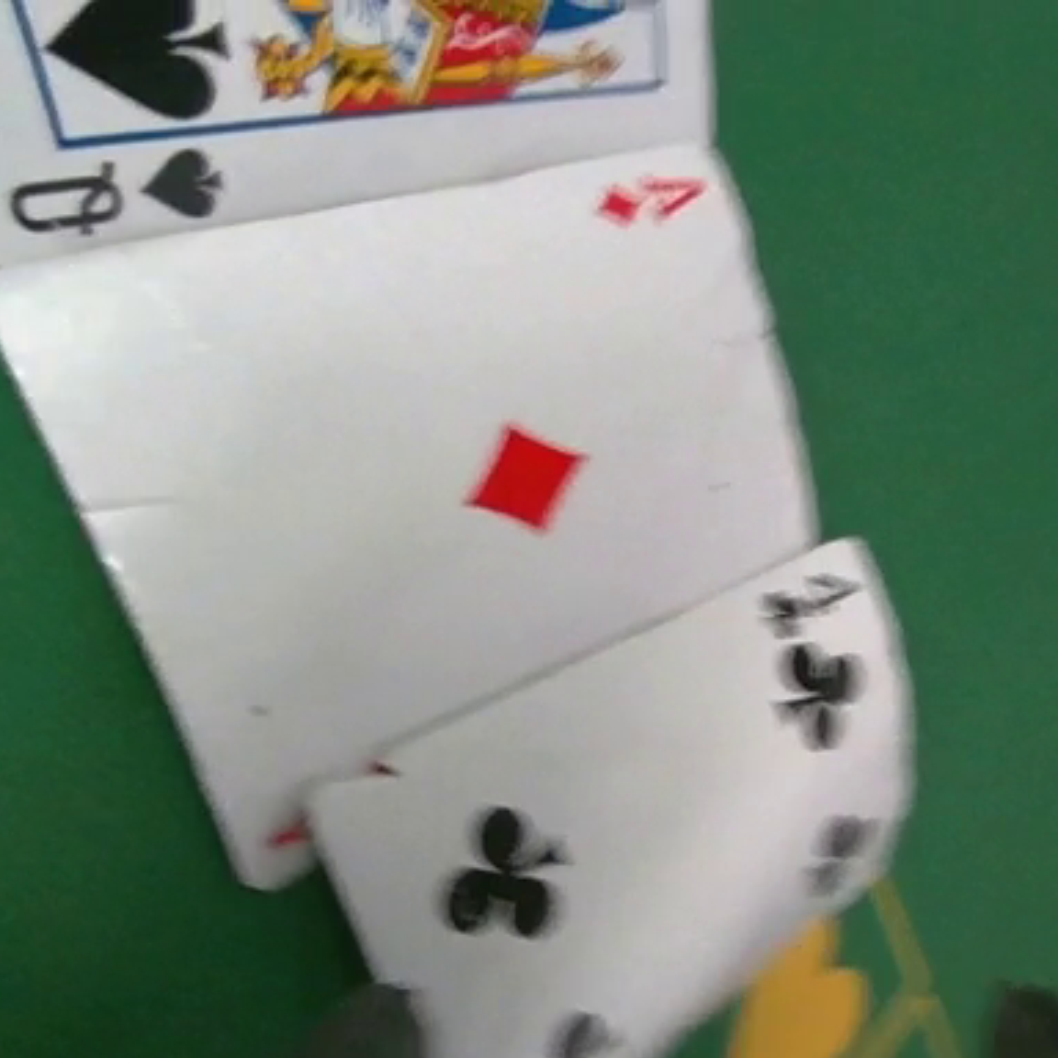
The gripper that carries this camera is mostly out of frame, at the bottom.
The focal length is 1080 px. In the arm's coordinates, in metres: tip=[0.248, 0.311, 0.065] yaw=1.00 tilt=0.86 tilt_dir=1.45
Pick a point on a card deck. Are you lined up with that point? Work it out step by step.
Card deck: at (95, 122)
Where the gripper would land if it went straight down: (498, 955)
Offset right in the picture ~ -0.035 m
Offset up in the picture ~ 0.079 m
Picture right, in the arm's axes = (cos(yaw), sin(yaw)) = (cos(1.00), sin(1.00)) = (0.540, 0.841)
Picture up, in the arm's axes = (-sin(yaw), cos(yaw)) = (-0.841, 0.540)
Move = offset right * picture right + offset up * picture up = -0.035 * (0.540, 0.841) + 0.079 * (-0.841, 0.540) = (-0.085, 0.013) m
Goal = tip + move = (0.248, 0.311) + (-0.085, 0.013) = (0.163, 0.324) m
Distance to move = sqrt((-0.085)**2 + 0.013**2) = 0.086 m
Lined up (within 0.02 m)? 0.086 >= 0.02, so no
